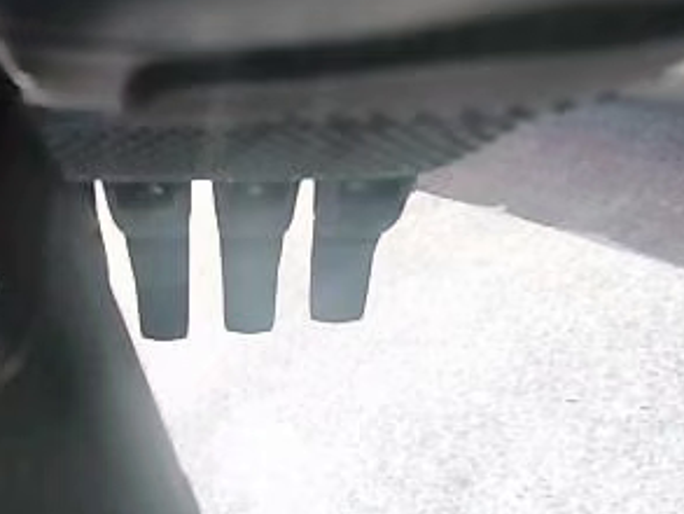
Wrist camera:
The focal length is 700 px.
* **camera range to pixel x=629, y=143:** 780 millimeters.
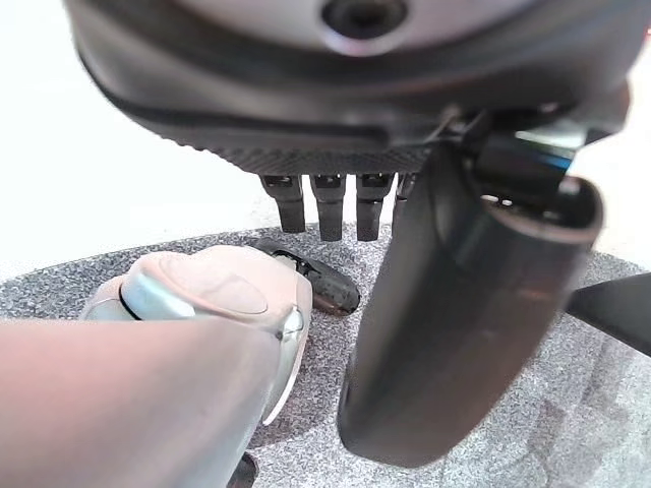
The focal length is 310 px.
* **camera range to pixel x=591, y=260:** 603 millimeters.
